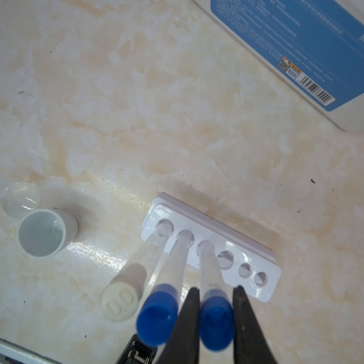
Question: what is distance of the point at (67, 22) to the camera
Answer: ~26.5 cm

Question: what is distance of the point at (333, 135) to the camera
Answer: ~23.8 cm

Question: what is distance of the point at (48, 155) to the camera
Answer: ~26.0 cm

